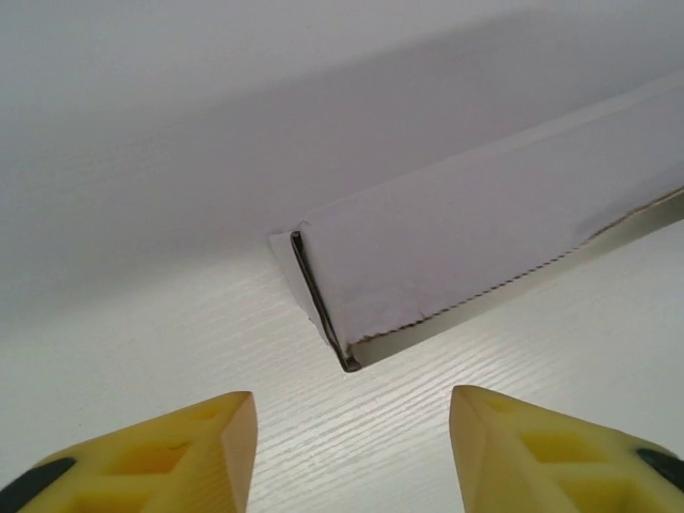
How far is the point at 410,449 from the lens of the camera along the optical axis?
21.9cm

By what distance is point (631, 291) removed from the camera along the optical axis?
24.9 centimetres

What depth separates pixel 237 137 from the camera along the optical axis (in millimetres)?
198

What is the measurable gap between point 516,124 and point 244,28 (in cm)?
15.2

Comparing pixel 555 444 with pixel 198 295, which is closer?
pixel 555 444

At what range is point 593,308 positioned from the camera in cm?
24.3

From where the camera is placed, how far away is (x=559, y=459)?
7.2 centimetres

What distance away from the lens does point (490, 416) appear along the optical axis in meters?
0.07

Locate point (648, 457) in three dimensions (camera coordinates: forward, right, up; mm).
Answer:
(61, 46, -30)

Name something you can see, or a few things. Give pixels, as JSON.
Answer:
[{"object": "box", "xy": [482, 235]}]

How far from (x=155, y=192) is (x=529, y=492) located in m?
0.18

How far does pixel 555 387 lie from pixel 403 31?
213mm

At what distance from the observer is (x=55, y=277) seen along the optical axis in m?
0.18

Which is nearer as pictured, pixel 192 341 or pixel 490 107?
pixel 192 341

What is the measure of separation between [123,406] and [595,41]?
0.32 meters

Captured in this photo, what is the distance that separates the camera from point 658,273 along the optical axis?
25.4 centimetres

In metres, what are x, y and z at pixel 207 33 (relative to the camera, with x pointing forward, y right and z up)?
(0.194, -0.061, 0.104)

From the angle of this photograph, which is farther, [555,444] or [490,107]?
[490,107]
